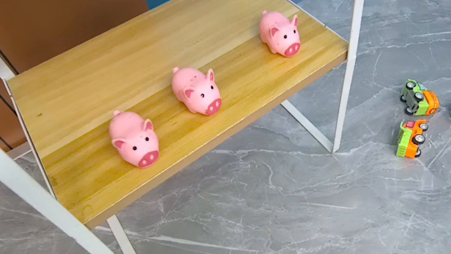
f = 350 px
Query: Find the true width of the pink pig at column 131, row 130.
Result: The pink pig at column 131, row 130 is approximately 4.0 centimeters in width.
Query: How far back from the lens is the pink pig at column 131, row 130?
Result: In this image, the depth of the pink pig at column 131, row 130 is roughly 27.1 centimeters.
